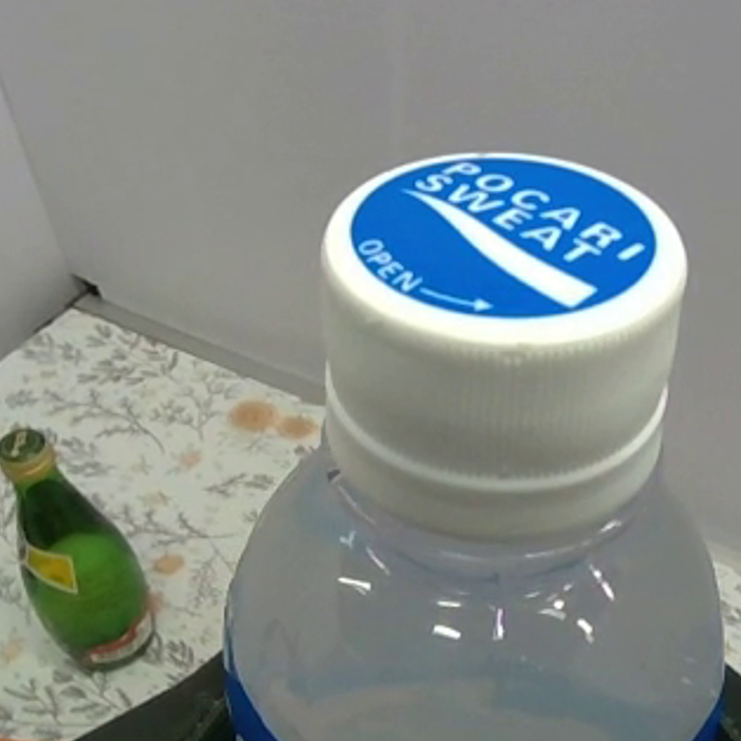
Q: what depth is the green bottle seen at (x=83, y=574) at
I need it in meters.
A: 0.548
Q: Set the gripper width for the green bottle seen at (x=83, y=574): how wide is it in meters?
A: 0.055
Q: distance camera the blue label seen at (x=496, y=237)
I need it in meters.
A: 0.073
